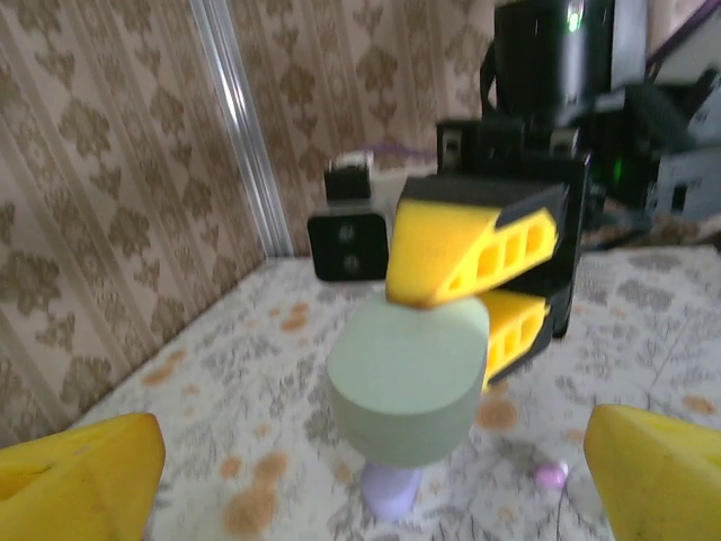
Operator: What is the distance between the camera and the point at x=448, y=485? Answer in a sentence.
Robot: The camera is 13 in from the point at x=448, y=485.
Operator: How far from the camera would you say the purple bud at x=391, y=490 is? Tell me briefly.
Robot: Looks like 12 in.
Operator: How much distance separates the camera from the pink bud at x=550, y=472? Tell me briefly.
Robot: Maybe 12 in.
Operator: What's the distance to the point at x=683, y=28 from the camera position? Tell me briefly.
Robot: About 10 in from the camera.
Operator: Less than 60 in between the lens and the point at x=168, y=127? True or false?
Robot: True
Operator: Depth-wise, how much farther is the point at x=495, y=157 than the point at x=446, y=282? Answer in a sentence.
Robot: The point at x=495, y=157 is 2 in farther back.
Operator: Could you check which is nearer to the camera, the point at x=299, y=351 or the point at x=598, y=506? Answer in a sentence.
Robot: The point at x=598, y=506 is closer to the camera.
